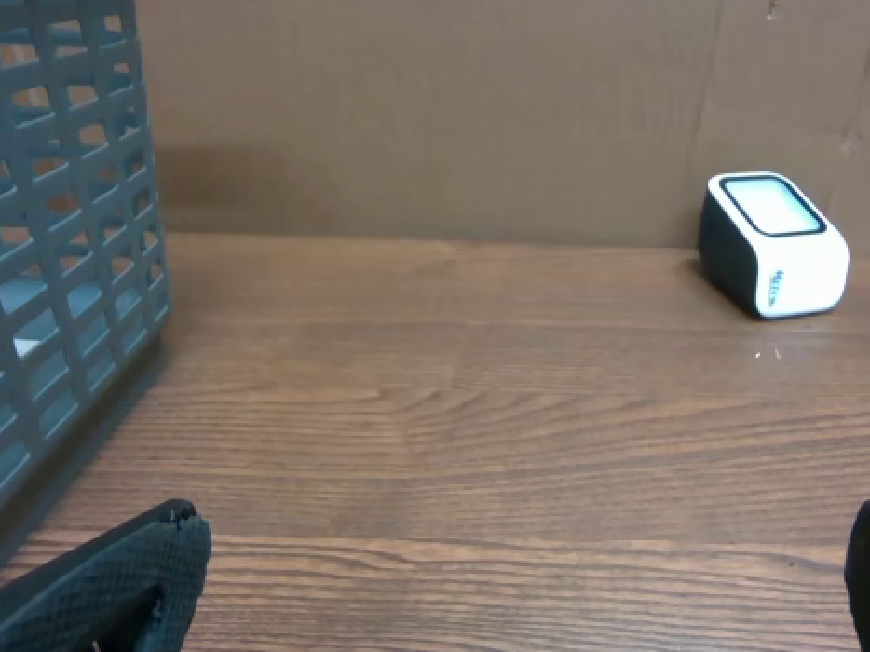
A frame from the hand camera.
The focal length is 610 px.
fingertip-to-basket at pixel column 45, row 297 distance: 296mm
